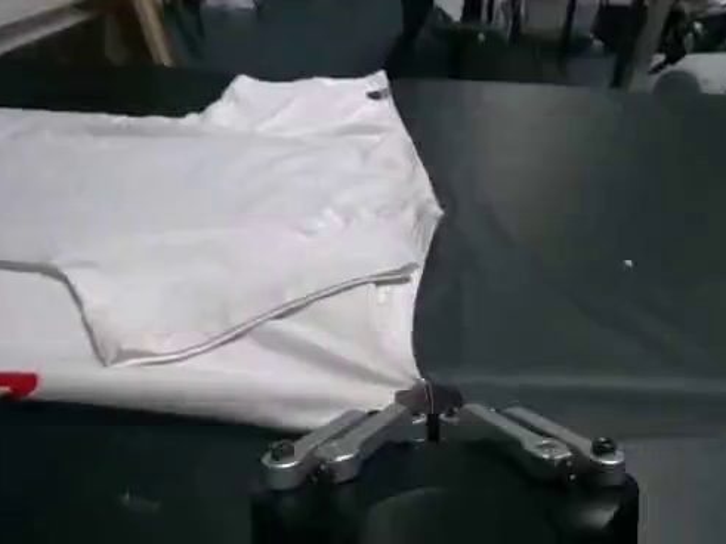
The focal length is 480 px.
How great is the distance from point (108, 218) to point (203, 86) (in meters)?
0.300

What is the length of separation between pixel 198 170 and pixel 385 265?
0.662 ft

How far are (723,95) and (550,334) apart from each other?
478 millimetres

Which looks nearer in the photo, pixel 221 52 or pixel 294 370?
pixel 294 370

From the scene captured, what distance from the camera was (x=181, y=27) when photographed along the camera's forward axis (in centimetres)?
379.4

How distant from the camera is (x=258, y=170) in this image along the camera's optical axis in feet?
1.302

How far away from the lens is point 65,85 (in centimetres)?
61.8

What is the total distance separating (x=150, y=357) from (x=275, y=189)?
0.167m

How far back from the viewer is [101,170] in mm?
416

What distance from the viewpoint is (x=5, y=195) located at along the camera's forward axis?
392mm

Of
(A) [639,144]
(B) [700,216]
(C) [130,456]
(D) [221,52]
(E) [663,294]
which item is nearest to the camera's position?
(C) [130,456]

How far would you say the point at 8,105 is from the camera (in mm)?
565

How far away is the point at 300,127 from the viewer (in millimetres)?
474

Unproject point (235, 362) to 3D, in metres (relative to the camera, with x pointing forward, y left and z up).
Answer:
(0.247, 0.063, -0.046)

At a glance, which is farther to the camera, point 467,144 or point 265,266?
point 467,144

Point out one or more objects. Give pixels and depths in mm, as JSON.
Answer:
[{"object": "shirt", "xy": [192, 222], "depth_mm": 348}]

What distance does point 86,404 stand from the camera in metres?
0.248

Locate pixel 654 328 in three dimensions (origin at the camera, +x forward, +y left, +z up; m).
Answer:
(0.263, -0.168, -0.033)
